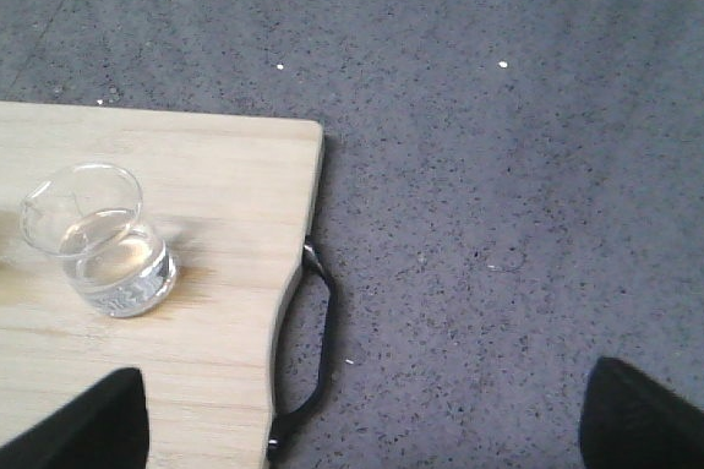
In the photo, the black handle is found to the left of the gripper.
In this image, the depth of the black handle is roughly 26.5 cm.
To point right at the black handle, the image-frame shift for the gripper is down.
